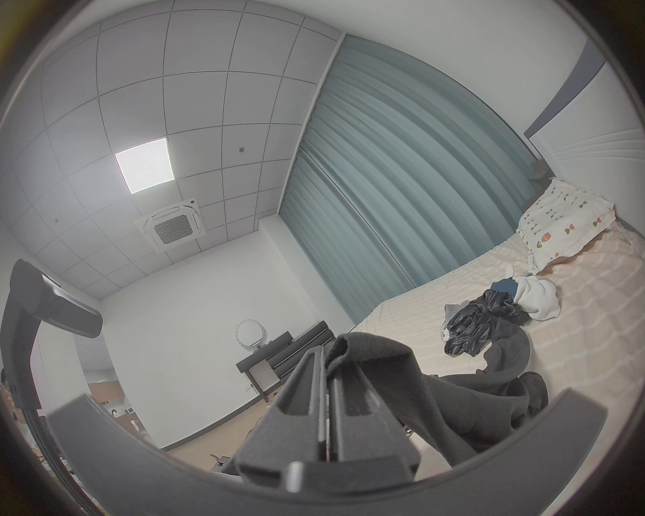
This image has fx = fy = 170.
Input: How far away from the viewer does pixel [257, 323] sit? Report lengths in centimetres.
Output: Maybe 295 cm.
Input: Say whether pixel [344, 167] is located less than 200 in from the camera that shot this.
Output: yes
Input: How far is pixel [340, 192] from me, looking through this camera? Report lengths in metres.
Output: Roughly 2.24 m from the viewpoint.
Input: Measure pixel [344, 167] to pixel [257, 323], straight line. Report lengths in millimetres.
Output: About 2881 mm, straight-line.
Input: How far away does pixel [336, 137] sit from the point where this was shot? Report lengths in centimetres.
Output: That's 189 cm.
